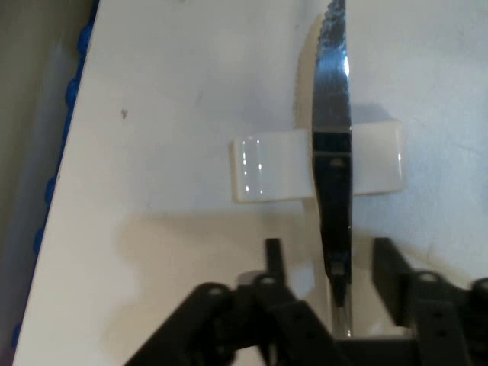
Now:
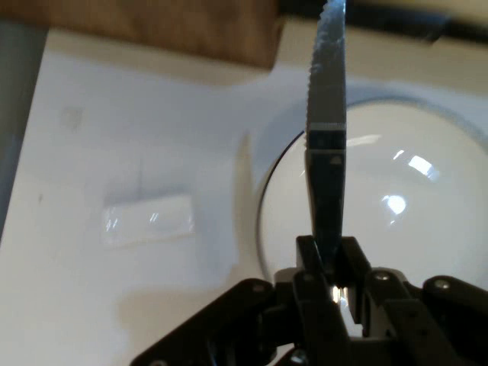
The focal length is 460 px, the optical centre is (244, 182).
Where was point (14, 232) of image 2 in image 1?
[81, 166]
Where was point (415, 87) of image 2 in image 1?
out of view
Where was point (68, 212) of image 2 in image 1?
[170, 140]
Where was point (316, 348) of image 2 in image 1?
on the gripper
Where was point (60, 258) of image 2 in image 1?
[156, 215]
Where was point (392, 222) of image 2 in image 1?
out of view
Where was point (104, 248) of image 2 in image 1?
[229, 203]
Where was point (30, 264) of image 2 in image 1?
[106, 219]
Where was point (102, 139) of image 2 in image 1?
[231, 17]
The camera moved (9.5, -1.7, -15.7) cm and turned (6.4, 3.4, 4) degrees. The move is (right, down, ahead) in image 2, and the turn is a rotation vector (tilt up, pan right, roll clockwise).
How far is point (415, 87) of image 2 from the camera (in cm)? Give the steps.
In image 1: out of view, so can't triangulate
Estimated depth ≈ 37.1 cm
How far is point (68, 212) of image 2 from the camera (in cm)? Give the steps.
In image 1: (170, 140)
Lens distortion: small
Without the rotation = (170, 140) rotated by (-6.4, -3.4, -4) degrees = (141, 198)
Shift in x = 141 − 68 = 73 px
Pixels from centre = 141 − 244 = -103 px
Depth = (focal length × move right − pixels from centre × move ahead) / shift = (460 × 9.5 − (-103) × (-15.7)) / 73 = (4370 − 1617.1) / 73 = 2752.9 / 73 = 37.7 cm
